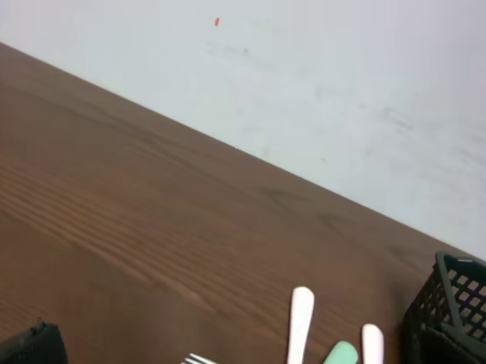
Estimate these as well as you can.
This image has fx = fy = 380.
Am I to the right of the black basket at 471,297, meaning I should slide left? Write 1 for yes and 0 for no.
0

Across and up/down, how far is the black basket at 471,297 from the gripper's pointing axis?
right by 0.232 m, down by 0.172 m

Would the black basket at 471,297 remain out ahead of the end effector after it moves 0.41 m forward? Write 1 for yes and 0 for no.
0

